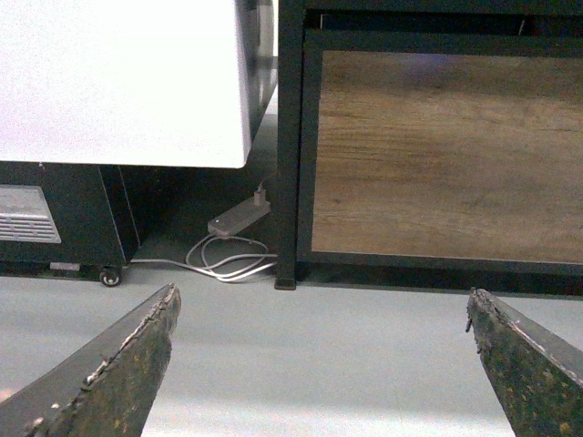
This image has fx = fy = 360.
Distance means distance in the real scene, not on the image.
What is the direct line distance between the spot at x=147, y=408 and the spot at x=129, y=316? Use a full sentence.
Going straight from the spot at x=147, y=408 to the spot at x=129, y=316 covers 2.2 cm.
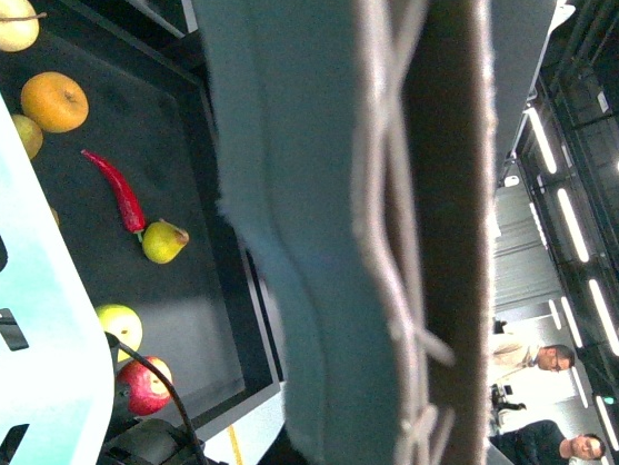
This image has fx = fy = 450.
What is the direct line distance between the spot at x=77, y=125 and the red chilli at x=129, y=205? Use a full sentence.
Going straight from the spot at x=77, y=125 to the red chilli at x=129, y=205 covers 14.2 cm.
